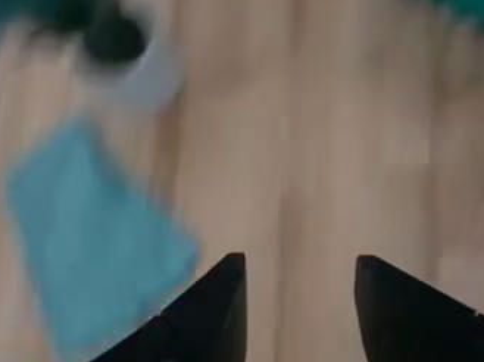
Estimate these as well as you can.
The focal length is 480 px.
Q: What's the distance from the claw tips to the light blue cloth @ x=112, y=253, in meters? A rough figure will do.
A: 0.39 meters
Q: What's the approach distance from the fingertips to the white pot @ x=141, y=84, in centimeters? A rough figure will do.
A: 36 centimeters
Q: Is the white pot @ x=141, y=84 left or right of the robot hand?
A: Left
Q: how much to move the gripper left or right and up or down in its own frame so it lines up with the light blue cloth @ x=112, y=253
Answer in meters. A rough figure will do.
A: 0.15 meters to the left / 0.16 meters down
